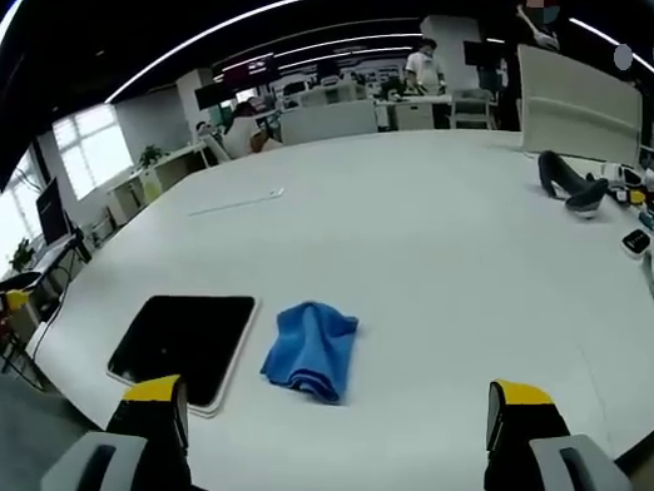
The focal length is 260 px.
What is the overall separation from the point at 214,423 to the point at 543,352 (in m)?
0.33

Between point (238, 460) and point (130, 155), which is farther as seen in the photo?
point (130, 155)

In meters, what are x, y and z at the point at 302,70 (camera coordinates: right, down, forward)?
(-0.468, -3.518, 4.427)

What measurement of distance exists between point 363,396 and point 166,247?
0.52 m

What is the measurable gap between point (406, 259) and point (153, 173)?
4320 mm

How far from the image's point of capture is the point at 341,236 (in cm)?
41.0

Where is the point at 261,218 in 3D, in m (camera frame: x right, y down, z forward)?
(-0.132, -0.056, 0.521)

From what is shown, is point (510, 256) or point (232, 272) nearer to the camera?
point (510, 256)

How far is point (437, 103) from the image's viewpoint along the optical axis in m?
2.64

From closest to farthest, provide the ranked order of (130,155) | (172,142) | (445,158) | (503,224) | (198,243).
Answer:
(503,224) < (198,243) < (445,158) < (130,155) < (172,142)

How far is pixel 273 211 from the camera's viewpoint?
0.54 meters

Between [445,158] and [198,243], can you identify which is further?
[445,158]

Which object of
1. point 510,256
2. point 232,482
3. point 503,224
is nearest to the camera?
point 232,482

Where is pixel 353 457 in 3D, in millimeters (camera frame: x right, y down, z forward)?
(22, 162, 153)

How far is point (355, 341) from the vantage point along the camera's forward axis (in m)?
0.25

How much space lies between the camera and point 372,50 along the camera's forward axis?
13.076 ft

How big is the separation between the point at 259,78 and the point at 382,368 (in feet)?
10.80

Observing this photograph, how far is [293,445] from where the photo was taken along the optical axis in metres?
0.17

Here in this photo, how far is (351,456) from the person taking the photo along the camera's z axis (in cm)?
15.4

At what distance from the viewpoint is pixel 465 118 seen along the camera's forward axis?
269.8 centimetres

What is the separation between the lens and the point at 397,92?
9.964ft

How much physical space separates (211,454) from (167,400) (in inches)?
6.27

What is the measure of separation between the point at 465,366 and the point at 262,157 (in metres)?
1.01
